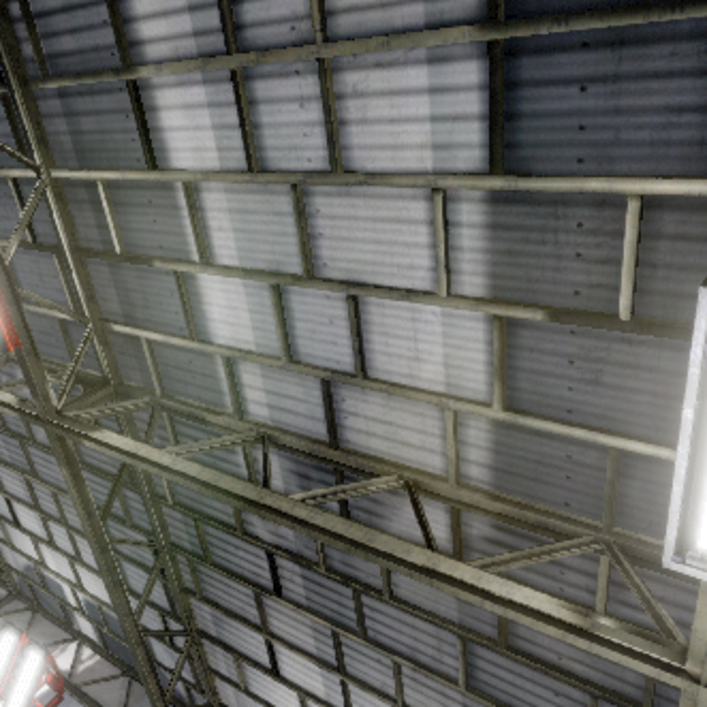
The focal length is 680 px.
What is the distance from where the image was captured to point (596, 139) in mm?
4512

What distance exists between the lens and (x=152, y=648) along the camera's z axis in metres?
13.0

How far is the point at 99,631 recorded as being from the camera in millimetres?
14354

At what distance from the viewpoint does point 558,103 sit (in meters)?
4.57

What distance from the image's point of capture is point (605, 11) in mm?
4146

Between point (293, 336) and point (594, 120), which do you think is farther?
point (293, 336)

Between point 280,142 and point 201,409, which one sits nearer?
point 280,142

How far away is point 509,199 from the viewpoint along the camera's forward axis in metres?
5.02

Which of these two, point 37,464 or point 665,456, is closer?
point 665,456

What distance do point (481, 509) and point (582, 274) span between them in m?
2.36

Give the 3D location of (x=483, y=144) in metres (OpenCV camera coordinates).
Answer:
(0.92, -1.45, 4.97)

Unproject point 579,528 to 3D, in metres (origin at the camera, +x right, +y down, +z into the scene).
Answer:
(1.87, 1.47, 5.59)

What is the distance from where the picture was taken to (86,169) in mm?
7749

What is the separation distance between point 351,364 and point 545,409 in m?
1.94

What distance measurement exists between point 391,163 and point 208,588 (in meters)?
7.66

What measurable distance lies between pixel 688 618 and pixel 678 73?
4.13 m

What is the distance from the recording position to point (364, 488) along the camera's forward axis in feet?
21.5

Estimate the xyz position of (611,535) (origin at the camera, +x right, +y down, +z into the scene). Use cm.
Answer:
(212, 151, 554)

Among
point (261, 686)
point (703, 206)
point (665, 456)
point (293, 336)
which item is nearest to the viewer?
point (703, 206)

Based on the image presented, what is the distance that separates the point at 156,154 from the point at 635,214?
4.71 metres

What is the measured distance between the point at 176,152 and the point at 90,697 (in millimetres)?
11894

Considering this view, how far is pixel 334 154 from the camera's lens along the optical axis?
5.67 metres

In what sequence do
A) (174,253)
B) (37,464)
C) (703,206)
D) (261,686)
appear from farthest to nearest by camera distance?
(37,464)
(261,686)
(174,253)
(703,206)
